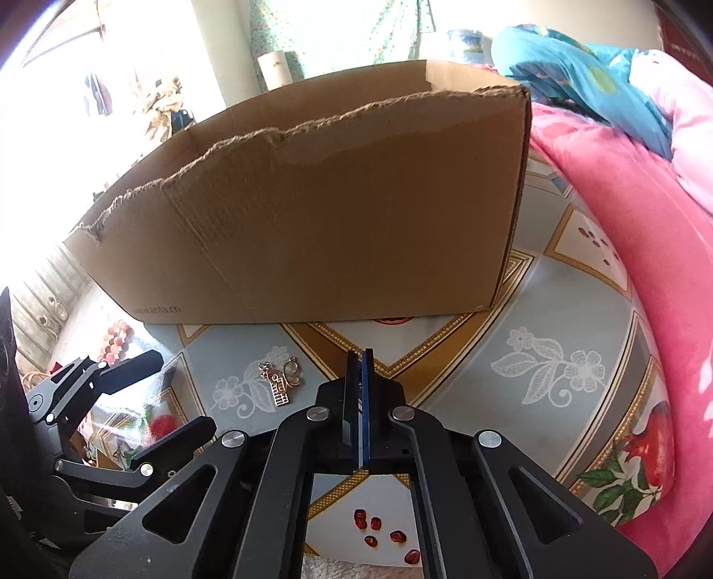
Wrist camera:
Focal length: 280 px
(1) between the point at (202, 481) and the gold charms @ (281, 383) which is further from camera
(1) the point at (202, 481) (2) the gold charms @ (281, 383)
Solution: 2
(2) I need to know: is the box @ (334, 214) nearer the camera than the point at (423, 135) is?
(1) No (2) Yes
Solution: 1
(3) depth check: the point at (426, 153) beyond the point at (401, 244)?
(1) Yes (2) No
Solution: 2
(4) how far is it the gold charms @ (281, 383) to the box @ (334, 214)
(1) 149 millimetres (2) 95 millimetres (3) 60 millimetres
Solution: 2
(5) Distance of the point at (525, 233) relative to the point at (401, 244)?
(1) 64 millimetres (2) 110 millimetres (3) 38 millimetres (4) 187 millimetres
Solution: 2
